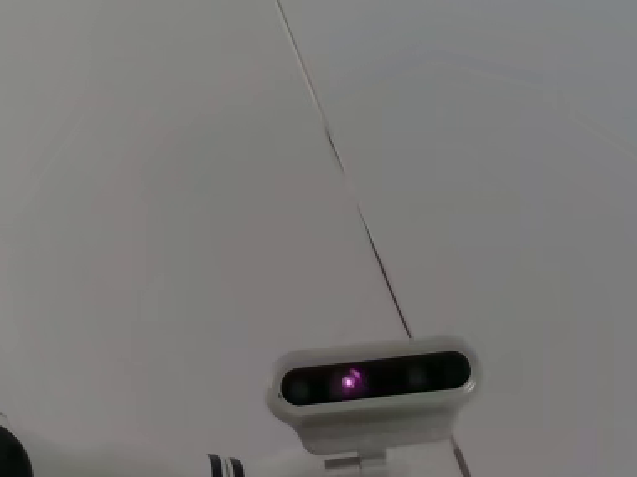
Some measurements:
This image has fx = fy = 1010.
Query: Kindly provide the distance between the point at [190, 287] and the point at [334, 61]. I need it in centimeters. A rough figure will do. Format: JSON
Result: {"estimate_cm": 23}
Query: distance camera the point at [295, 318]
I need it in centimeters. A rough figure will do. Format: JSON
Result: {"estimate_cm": 85}
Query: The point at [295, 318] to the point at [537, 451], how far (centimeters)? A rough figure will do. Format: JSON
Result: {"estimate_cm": 23}
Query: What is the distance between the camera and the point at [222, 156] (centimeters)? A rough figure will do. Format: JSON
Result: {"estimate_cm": 87}
